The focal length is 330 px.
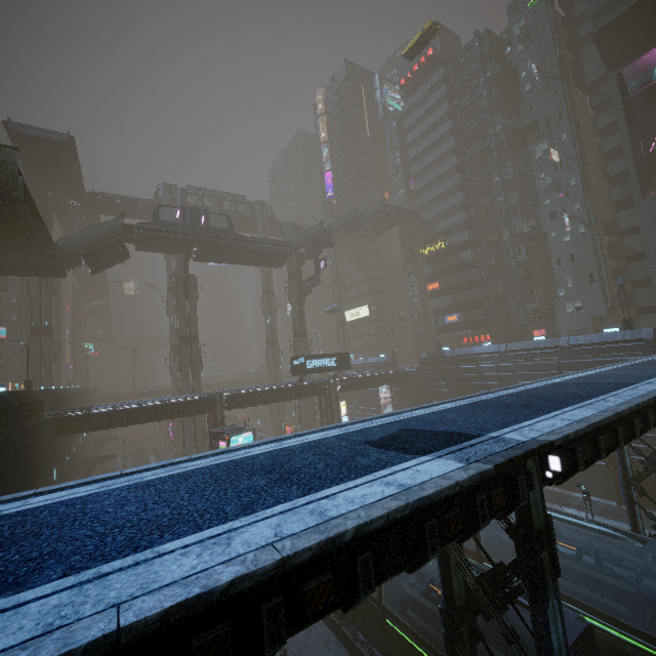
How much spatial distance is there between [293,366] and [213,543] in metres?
31.4

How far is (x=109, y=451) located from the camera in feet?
230

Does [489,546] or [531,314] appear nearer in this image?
[489,546]

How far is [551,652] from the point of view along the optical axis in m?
7.11

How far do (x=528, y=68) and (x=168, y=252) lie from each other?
5308cm

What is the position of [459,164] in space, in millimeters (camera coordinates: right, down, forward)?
(20317, -25218, 50594)

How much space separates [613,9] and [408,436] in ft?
167

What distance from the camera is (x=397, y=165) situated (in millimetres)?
63031

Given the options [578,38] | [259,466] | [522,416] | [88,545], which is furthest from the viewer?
[578,38]

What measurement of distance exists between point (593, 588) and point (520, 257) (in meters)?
39.8

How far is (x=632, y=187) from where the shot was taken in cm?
3422

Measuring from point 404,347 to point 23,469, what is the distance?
65.8 metres

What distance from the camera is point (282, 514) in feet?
12.7

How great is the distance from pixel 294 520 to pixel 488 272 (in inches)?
2093

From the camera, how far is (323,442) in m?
7.22

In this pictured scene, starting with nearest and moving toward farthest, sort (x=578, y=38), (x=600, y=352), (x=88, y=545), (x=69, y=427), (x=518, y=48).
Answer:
1. (x=88, y=545)
2. (x=69, y=427)
3. (x=600, y=352)
4. (x=578, y=38)
5. (x=518, y=48)

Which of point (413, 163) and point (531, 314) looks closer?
point (531, 314)

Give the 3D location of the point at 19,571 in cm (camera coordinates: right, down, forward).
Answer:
(-298, 236, 318)

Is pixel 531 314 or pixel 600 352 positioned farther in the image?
pixel 531 314

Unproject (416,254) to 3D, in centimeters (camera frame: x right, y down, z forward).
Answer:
(1635, -1352, 6050)

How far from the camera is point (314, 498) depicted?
4211 mm

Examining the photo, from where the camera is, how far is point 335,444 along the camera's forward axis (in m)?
6.93

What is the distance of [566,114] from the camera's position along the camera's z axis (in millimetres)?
40500
